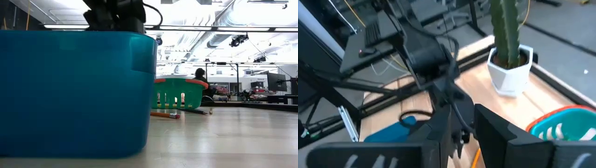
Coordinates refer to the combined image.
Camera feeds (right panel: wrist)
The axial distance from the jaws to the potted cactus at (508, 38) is 33 centimetres.
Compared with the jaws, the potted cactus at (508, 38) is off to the right.
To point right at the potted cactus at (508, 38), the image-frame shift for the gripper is up.
